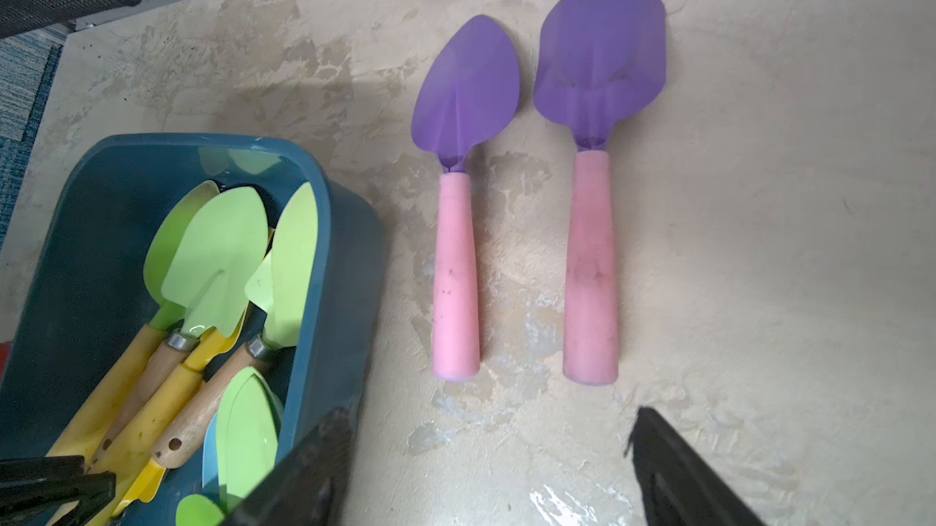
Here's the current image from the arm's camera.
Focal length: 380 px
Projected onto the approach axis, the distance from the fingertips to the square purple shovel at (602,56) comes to 14.6 cm.
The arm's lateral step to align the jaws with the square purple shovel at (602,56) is 5.4 cm right.
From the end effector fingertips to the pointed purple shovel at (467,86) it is 17.7 cm.
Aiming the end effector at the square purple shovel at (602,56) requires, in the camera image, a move up.
